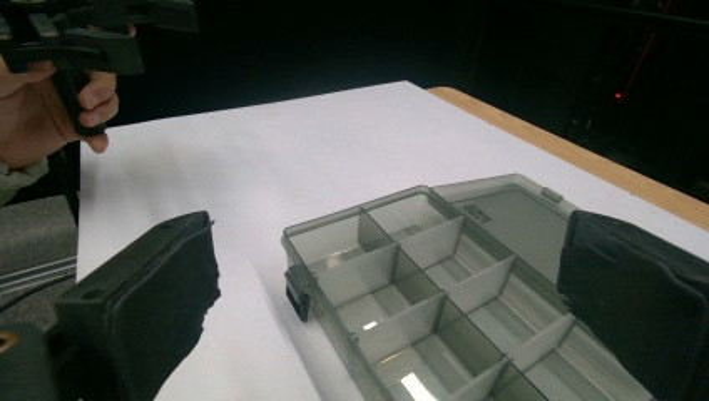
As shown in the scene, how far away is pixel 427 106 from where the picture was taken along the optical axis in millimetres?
566

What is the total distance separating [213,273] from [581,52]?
156.0cm

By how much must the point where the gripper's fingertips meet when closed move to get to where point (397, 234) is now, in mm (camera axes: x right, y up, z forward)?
(28, -23, 200)

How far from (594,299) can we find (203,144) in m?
0.44

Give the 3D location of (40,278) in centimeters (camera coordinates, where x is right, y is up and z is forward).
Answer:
(-90.2, -22.5, 104.0)

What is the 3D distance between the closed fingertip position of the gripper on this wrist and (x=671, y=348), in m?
0.07

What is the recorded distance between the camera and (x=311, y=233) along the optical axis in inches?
10.47

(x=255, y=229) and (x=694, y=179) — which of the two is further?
(x=694, y=179)

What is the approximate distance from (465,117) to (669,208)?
0.26m

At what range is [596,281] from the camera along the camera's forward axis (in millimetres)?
78

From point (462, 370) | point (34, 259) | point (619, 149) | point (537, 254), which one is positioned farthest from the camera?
point (619, 149)

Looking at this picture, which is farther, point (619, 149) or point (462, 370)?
point (619, 149)

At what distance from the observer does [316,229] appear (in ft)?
0.88

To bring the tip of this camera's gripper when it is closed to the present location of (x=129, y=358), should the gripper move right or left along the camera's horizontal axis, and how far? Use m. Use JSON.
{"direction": "left", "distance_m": 0.045}

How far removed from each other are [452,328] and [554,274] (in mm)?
114

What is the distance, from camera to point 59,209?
1.30 m

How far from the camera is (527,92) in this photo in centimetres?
142.7

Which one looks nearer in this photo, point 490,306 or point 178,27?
point 490,306

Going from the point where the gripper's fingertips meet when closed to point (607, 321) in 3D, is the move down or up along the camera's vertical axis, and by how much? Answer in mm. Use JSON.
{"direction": "down", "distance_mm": 19}

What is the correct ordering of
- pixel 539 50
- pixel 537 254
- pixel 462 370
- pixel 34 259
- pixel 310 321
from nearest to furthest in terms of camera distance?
pixel 462 370
pixel 310 321
pixel 537 254
pixel 34 259
pixel 539 50

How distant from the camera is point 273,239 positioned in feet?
1.01

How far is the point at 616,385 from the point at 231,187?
341mm

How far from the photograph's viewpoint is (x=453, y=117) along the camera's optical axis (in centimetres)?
53.4

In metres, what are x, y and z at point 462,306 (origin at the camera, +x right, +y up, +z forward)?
(0.072, -0.071, 0.241)

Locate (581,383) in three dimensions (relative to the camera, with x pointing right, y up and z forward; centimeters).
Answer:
(13.6, -11.0, 21.6)

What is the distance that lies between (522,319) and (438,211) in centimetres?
10.1

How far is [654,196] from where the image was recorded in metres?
0.41
